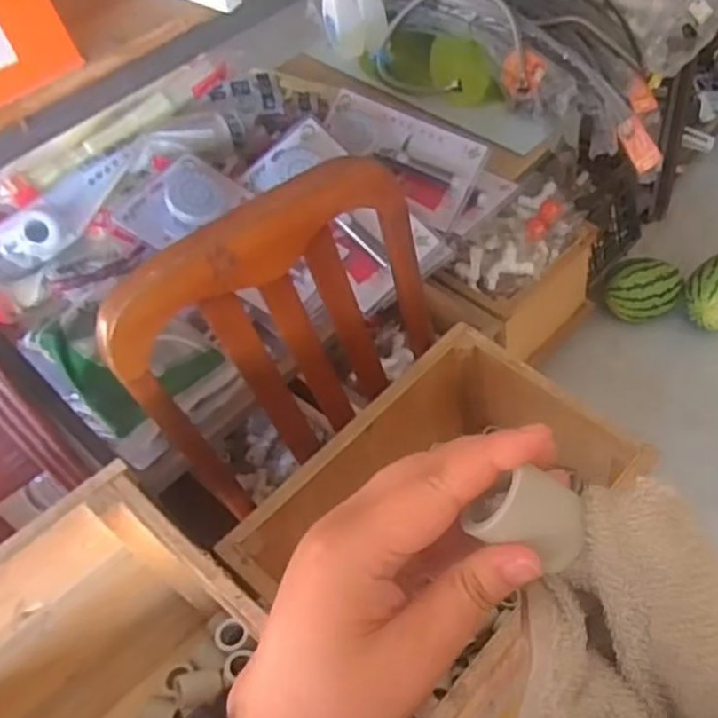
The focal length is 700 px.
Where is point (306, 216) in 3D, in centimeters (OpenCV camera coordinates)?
(-4.0, -13.0, 71.6)

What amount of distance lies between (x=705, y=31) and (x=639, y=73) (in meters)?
0.22

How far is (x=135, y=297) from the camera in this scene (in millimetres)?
666

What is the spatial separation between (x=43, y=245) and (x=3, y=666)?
0.72 metres

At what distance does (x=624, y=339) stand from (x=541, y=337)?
0.28 m

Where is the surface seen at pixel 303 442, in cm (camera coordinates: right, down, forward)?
(-5.6, 10.3, 85.8)

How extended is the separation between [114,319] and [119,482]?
139 mm

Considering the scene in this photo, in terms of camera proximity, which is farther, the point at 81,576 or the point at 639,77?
the point at 639,77

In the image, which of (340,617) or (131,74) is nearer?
(340,617)

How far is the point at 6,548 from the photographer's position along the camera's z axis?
0.61 metres

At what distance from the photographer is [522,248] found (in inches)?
57.18

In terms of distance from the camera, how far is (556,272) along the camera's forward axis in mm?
1481

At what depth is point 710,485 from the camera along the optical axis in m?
1.42

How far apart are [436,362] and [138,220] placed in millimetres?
513

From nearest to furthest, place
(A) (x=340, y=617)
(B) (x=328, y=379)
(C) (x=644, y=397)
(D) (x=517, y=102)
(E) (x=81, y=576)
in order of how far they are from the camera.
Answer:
(A) (x=340, y=617) → (E) (x=81, y=576) → (B) (x=328, y=379) → (D) (x=517, y=102) → (C) (x=644, y=397)

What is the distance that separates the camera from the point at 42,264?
1229 mm

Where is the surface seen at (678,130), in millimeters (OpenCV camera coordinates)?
(854, -606, 1803)

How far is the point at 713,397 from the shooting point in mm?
1557

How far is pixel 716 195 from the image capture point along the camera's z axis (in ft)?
6.71

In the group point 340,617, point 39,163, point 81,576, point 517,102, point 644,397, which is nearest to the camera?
point 340,617

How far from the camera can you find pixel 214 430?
1.08 metres

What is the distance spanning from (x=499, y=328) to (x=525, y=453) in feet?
3.85

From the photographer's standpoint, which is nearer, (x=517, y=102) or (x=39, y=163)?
(x=39, y=163)
